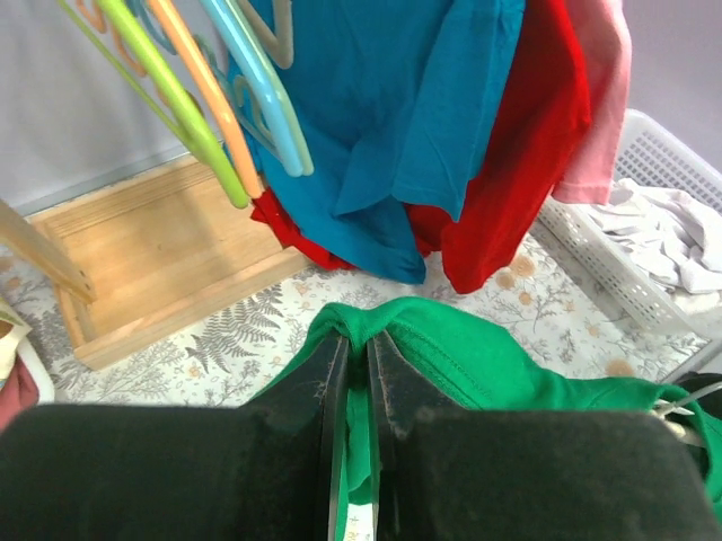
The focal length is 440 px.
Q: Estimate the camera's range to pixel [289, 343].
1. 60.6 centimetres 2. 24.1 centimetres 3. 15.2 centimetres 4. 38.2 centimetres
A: 1
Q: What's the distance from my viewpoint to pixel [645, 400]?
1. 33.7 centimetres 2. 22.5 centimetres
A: 2
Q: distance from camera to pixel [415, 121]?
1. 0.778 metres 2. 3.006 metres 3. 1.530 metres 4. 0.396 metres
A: 4
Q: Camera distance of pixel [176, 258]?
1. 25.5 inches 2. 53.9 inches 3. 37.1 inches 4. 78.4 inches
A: 1
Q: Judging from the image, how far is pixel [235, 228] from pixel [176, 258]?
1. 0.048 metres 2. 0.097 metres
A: 2
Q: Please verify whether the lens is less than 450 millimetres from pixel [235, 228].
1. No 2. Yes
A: 1
